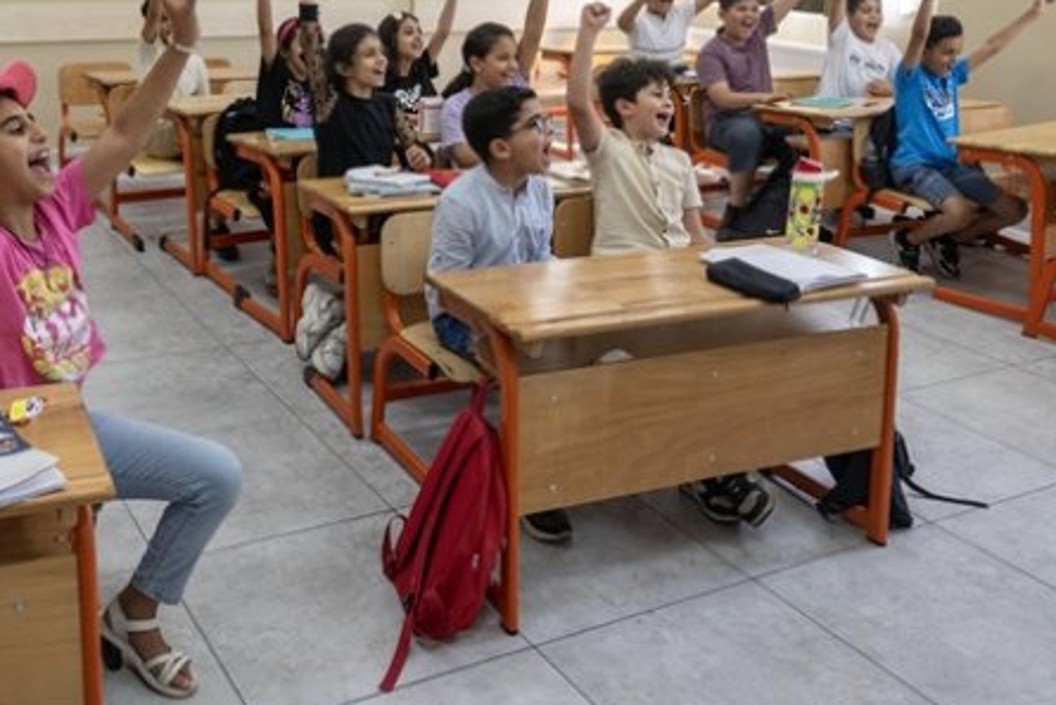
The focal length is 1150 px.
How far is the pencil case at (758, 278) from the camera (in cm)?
231.1
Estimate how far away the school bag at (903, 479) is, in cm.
266.6
